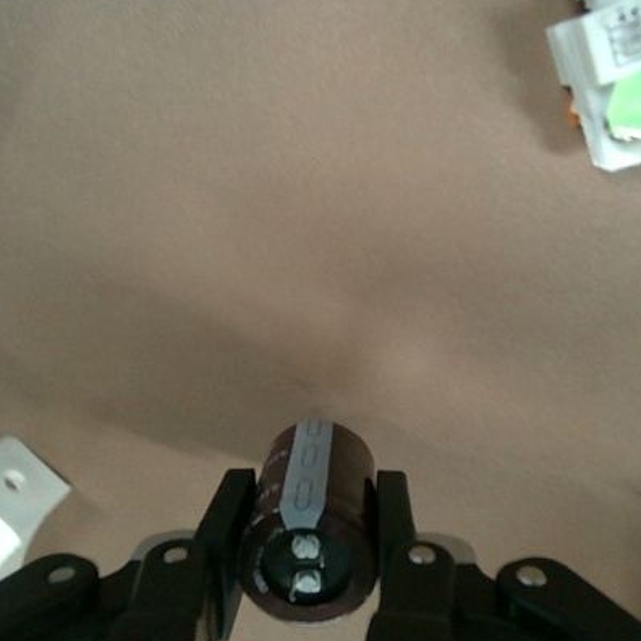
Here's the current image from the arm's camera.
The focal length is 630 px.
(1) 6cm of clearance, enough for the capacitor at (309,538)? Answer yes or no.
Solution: Yes
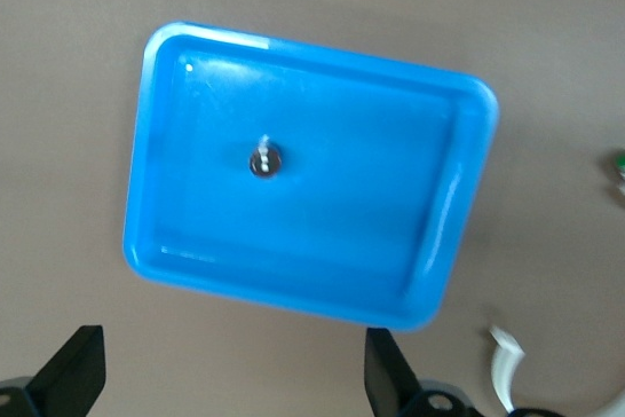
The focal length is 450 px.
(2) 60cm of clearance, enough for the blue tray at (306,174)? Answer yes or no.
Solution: Yes
